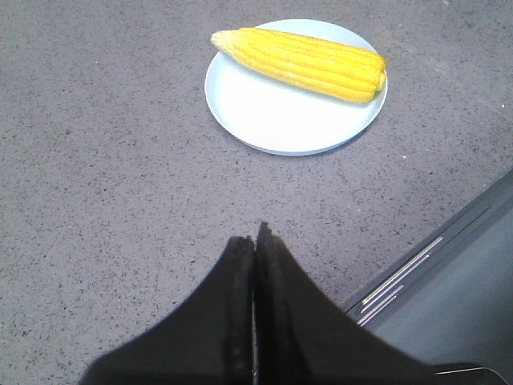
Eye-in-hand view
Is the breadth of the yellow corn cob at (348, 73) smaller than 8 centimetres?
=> Yes
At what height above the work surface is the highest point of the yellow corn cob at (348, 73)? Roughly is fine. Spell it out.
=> Five centimetres
